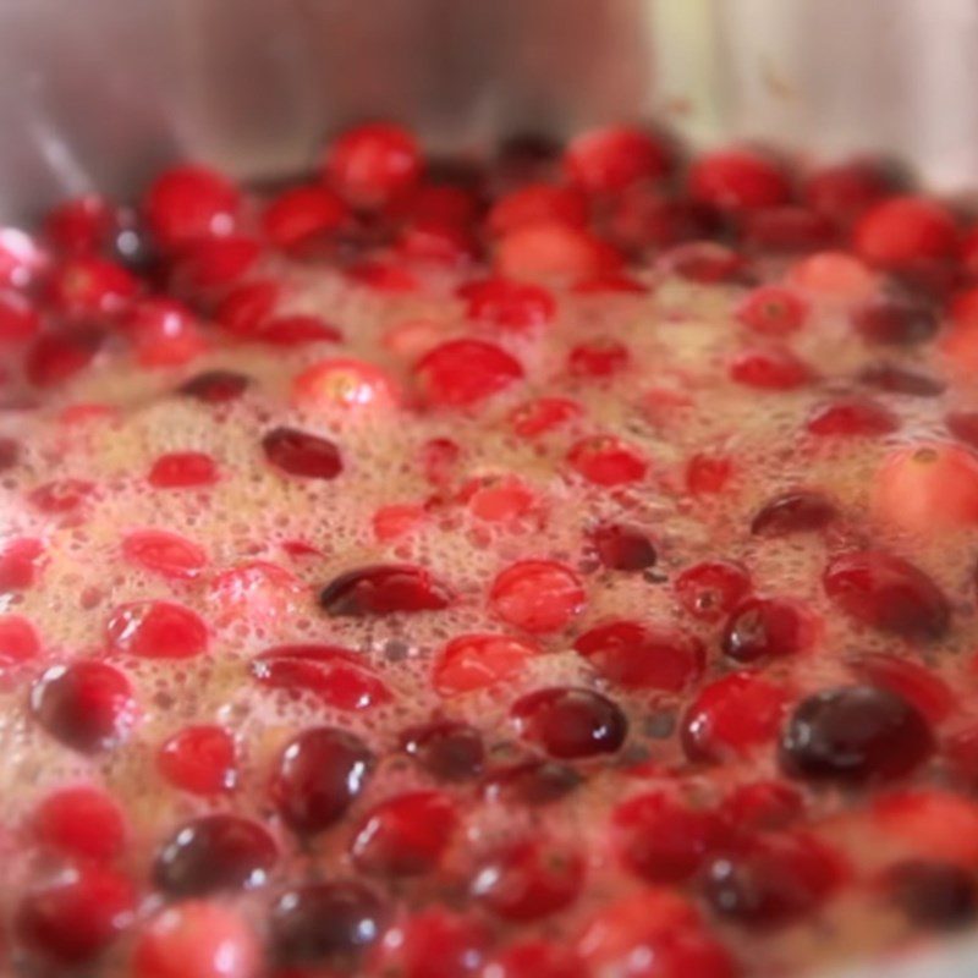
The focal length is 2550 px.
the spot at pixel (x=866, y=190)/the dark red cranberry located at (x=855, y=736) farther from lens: spot at pixel (x=866, y=190)
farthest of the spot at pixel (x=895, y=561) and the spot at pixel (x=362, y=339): spot at pixel (x=362, y=339)
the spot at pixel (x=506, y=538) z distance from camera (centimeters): 35.3
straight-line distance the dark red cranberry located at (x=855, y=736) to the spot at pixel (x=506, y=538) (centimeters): 6.8
